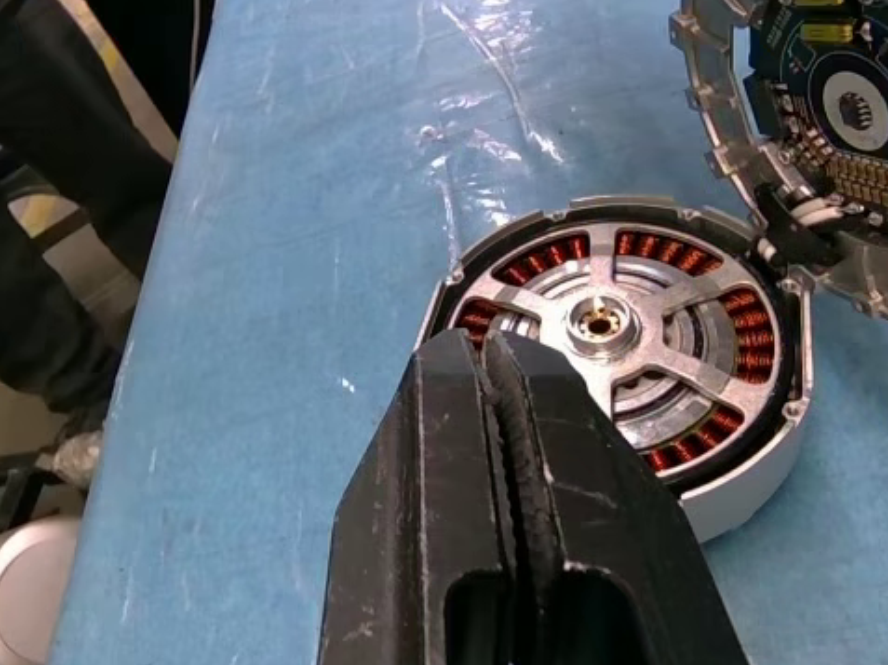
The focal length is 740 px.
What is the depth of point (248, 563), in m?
0.204
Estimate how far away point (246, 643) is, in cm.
19.0
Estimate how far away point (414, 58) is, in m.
0.348
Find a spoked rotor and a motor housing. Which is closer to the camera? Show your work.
Spoked rotor: at (600, 325), depth ≈ 18.2 cm
Motor housing: at (732, 500), depth ≈ 15.3 cm
Depths: 15.3 < 18.2
Closer: motor housing
